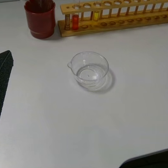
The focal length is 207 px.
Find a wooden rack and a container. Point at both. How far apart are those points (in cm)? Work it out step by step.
Wooden rack: at (129, 12), depth ≈ 64.9 cm
Container: at (90, 69), depth ≈ 51.1 cm
Gap in the image plane ≈ 22.2 cm
Depth gap = 64.9 − 51.1 = 13.8 cm
Straight-line distance = √(gap in the image plane² + depth gap²) = √(22.2² + 13.8²) = 26.1 cm
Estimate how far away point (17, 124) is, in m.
0.413
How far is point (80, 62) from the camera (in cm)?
52.4
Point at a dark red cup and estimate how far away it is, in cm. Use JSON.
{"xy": [40, 17], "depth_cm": 52.1}
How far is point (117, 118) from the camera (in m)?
0.427
